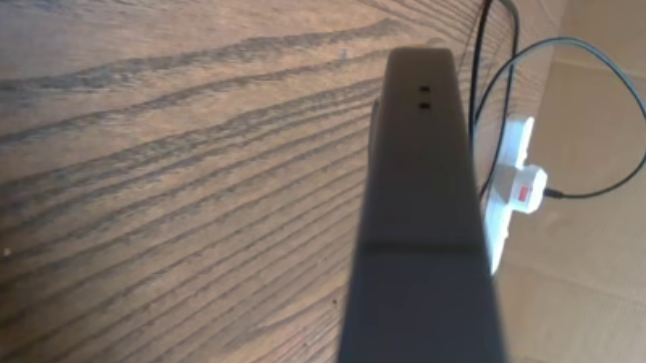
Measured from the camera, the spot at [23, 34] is 10 centimetres away.
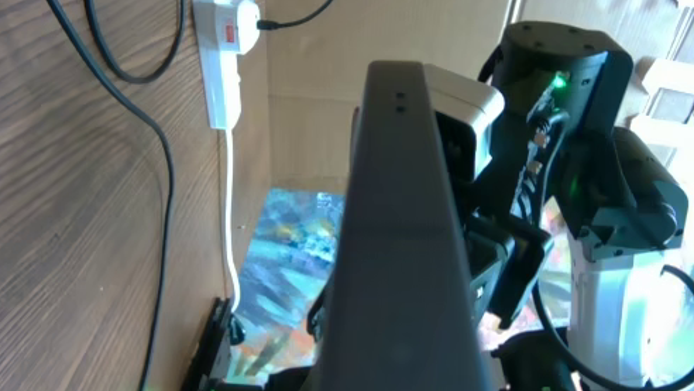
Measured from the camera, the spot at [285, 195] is 103 centimetres away.
